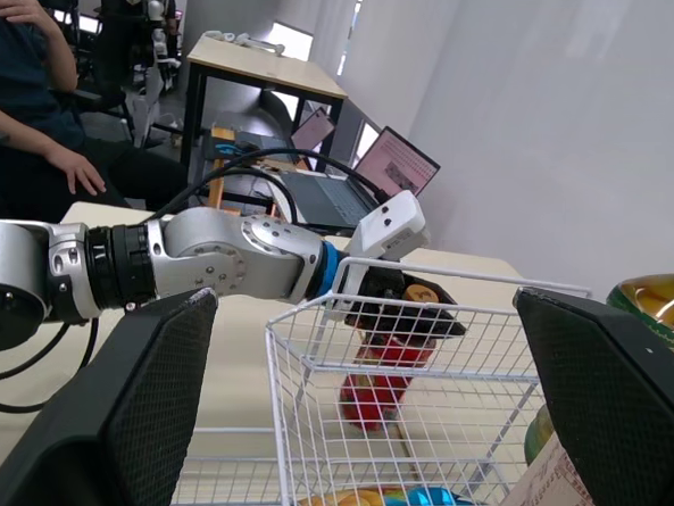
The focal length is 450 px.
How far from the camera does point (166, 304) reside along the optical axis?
82 mm

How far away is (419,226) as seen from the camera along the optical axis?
315mm

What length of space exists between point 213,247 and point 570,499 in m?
0.240

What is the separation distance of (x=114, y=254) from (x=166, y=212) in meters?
0.076

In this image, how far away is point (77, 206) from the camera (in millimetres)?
640

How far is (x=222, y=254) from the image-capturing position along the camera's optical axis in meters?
0.304

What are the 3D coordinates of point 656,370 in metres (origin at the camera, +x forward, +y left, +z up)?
(0.064, -0.047, -0.017)

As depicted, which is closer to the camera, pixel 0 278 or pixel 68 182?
pixel 0 278

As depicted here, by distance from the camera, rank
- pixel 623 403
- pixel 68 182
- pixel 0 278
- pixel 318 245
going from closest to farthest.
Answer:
pixel 623 403 → pixel 0 278 → pixel 318 245 → pixel 68 182

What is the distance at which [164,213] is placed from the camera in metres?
0.356

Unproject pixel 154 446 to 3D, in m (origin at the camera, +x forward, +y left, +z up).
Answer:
(0.066, 0.028, -0.029)

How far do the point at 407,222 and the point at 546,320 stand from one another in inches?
8.84

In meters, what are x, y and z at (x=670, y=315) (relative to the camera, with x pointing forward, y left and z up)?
(0.188, -0.143, -0.027)

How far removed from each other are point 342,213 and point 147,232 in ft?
2.819

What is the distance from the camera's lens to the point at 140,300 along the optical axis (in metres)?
0.301

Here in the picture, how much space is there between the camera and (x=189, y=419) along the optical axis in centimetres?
8.1

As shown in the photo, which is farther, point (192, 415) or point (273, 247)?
point (273, 247)

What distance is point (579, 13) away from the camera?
0.898 meters

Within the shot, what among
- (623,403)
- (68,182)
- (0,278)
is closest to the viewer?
(623,403)

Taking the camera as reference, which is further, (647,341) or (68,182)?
(68,182)

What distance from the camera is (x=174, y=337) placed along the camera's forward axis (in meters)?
0.076

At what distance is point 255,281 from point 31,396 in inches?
8.27

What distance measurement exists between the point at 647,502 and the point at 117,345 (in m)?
0.082
